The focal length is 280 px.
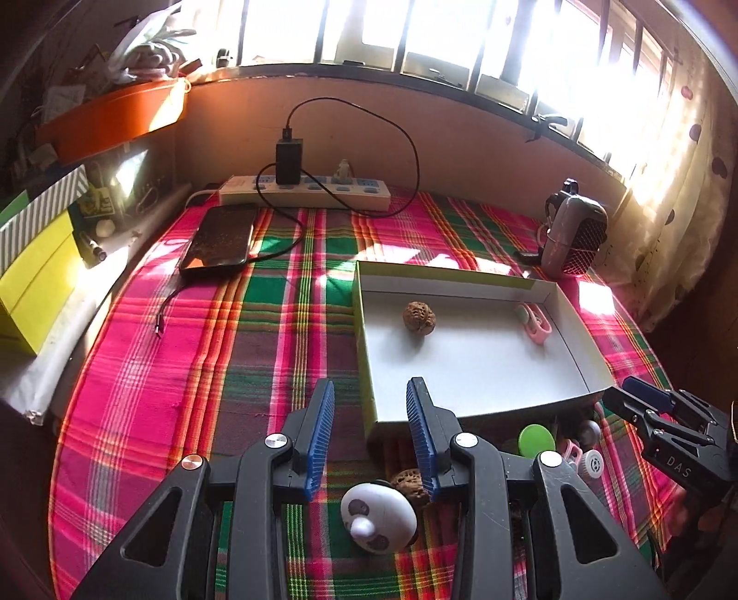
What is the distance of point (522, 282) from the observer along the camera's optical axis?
0.280m

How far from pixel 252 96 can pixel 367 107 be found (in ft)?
0.660

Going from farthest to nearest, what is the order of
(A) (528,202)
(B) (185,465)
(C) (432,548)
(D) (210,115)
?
(A) (528,202) → (D) (210,115) → (C) (432,548) → (B) (185,465)

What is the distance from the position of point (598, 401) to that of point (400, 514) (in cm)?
23.2

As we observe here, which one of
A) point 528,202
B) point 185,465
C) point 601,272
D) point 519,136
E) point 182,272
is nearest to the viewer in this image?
point 185,465

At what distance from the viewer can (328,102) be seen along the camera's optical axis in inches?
15.04

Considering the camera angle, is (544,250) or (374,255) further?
(544,250)

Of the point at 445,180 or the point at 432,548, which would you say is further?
the point at 445,180

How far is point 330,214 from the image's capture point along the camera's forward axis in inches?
14.98

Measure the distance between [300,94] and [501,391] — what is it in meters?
0.511

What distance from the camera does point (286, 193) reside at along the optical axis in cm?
36.6

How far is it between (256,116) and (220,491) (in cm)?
52.4

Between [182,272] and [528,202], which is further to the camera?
[528,202]

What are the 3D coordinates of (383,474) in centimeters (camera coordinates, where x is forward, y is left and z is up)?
(15.8, -0.9, -10.1)

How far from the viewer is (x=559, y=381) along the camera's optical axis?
22.9cm

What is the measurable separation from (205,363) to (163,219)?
0.302m

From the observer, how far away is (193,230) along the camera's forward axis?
31.1cm

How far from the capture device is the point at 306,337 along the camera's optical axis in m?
0.224

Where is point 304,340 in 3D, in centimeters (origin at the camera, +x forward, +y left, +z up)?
(22.2, 5.1, -2.2)

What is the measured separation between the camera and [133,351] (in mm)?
180

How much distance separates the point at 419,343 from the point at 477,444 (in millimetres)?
162

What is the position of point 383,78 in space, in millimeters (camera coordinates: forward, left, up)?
(357, -24, 396)

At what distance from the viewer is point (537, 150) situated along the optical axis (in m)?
0.441
